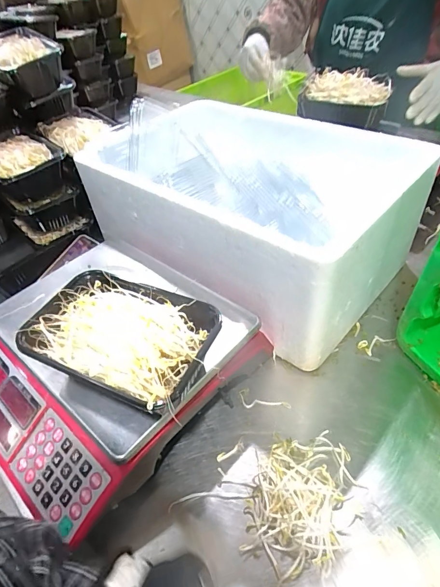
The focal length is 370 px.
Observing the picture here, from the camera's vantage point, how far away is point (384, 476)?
0.40 metres

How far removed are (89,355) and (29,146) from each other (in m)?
0.52

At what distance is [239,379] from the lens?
0.50 metres

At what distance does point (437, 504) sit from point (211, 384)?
265 millimetres

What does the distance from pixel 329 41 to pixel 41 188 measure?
2.538 ft

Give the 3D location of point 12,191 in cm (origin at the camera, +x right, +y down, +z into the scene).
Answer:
(-39.8, -19.5, 70.9)

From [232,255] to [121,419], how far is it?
230 mm

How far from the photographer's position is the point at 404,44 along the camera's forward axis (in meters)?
0.86

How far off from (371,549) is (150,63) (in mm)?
2695

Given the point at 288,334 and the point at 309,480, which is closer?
the point at 309,480

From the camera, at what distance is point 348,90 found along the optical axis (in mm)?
739

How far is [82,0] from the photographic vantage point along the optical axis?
1234 millimetres

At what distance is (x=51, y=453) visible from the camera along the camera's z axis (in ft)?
1.27

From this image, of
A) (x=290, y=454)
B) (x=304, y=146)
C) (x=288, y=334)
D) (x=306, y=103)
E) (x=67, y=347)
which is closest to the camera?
(x=67, y=347)

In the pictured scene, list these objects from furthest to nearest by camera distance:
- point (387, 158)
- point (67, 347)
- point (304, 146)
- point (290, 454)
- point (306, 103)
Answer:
point (306, 103)
point (304, 146)
point (387, 158)
point (290, 454)
point (67, 347)

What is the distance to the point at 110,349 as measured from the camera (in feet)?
1.11

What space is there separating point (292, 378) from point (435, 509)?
20.7 cm

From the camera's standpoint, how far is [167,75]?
8.125 ft

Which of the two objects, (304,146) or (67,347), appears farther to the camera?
(304,146)

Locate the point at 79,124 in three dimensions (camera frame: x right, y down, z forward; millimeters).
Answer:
(-276, -330, 729)

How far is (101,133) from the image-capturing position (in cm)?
68.2

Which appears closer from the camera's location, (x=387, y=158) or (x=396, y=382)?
(x=396, y=382)

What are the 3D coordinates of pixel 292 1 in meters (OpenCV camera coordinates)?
(0.178, -0.721, 0.937)
